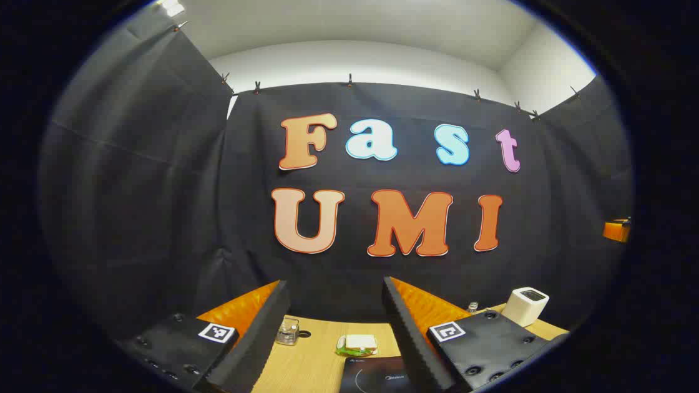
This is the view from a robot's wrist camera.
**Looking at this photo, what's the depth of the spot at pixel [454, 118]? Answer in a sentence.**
The z-distance from the camera to the spot at pixel [454, 118] is 32.3 inches.

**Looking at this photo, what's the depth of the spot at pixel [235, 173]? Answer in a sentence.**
The z-distance from the camera to the spot at pixel [235, 173] is 31.0 inches.

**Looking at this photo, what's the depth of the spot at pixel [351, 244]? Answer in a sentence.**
The z-distance from the camera to the spot at pixel [351, 244] is 29.5 inches.

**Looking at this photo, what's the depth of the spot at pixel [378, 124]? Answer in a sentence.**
The z-distance from the camera to the spot at pixel [378, 124] is 32.5 inches.

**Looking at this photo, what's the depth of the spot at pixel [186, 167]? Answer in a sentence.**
The z-distance from the camera to the spot at pixel [186, 167] is 22.1 inches.

